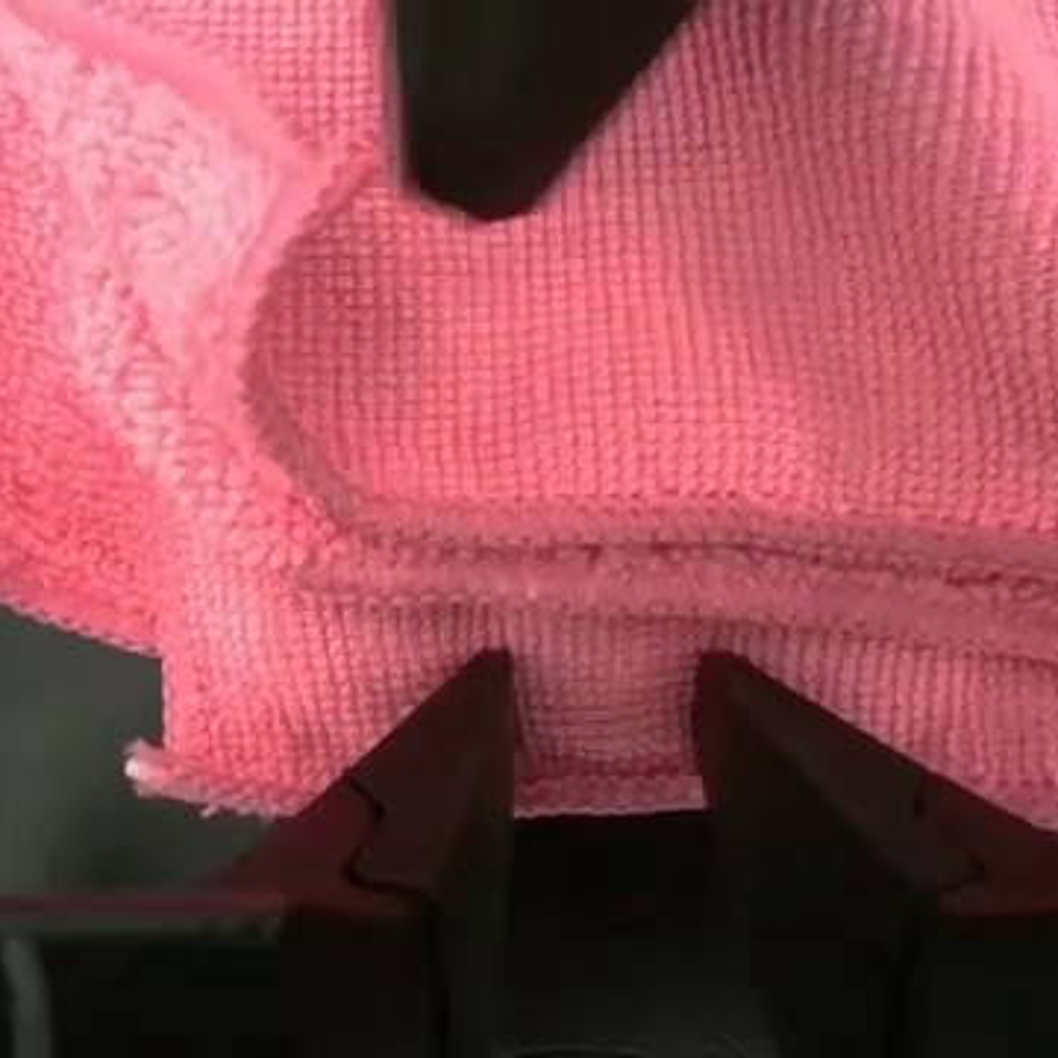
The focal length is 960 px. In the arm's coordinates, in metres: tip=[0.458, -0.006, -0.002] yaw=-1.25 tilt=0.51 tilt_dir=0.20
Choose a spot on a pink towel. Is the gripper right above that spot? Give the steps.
Pink towel: pixel (921, 398)
Spot straight below the gripper: (606, 704)
Error right in the image ≈ 0.033 m
Error up in the image ≈ 0.032 m
Image right, in the arm's axes = (cos(yaw), sin(yaw)) = (cos(-1.25), sin(-1.25)) = (0.315, -0.949)
Image up, in the arm's axes = (-sin(yaw), cos(yaw)) = (0.949, 0.315)
Move = error right * image right + error up * image up = 0.033 * (0.315, -0.949) + 0.032 * (0.949, 0.315) = (0.041, -0.021) m
Goal = tip + move = (0.458, -0.006) + (0.041, -0.021) = (0.499, -0.027) m
Distance to move = sqrt(0.041^2 + (-0.021)^2) = 0.046 m
Lined up (within 0.02 m)? 0.046 >= 0.02, so no
